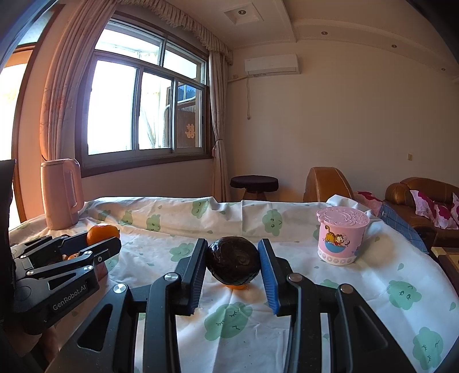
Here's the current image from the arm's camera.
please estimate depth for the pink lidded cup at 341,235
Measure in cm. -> ~24.0 centimeters
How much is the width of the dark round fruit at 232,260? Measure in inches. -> ~1.4 inches
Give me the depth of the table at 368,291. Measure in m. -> ~0.174 meters
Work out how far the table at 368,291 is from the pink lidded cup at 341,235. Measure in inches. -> ~4.2 inches
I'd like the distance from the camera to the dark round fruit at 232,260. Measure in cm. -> ~10.6 centimeters
